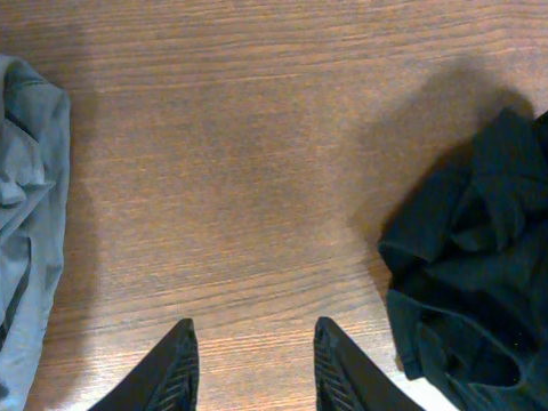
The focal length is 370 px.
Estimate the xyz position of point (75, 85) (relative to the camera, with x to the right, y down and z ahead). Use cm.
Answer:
(-13.6, -8.3, 24.7)

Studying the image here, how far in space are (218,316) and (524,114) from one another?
0.26 m

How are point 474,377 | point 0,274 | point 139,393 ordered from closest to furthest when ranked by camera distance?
point 139,393 < point 0,274 < point 474,377

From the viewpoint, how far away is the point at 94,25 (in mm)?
249

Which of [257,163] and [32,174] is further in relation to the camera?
[257,163]

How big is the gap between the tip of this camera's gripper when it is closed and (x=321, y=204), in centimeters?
17.4

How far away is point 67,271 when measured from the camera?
0.807 feet

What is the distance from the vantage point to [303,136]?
0.26 metres

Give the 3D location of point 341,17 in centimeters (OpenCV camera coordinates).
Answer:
(4.8, -13.3, 26.3)

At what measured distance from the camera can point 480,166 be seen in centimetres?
22.9

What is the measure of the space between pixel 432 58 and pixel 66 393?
0.35m

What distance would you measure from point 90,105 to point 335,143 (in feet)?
0.56

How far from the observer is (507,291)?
0.21 m

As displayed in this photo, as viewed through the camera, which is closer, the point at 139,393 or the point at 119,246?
the point at 139,393

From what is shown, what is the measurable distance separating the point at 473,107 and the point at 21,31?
32.1cm

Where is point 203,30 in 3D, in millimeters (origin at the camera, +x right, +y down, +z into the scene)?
(-49, -122, 255)

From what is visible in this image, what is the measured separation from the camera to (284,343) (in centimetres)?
25.8

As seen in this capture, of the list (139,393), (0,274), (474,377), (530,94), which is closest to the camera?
(139,393)

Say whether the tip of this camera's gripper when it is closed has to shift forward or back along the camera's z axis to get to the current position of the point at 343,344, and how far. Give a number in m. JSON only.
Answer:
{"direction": "back", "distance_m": 0.018}

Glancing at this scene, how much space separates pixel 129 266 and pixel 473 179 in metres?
0.23

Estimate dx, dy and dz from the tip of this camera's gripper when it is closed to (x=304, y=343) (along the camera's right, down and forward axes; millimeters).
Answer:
(26, 62, 164)

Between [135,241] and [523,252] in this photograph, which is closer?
[523,252]

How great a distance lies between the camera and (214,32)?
25.5 centimetres

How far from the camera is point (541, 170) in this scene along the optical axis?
0.716 feet

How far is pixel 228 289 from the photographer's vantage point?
255 mm

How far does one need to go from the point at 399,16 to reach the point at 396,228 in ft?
0.50

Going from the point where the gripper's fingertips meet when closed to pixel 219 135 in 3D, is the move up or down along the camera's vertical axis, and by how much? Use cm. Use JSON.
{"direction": "up", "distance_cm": 8.2}
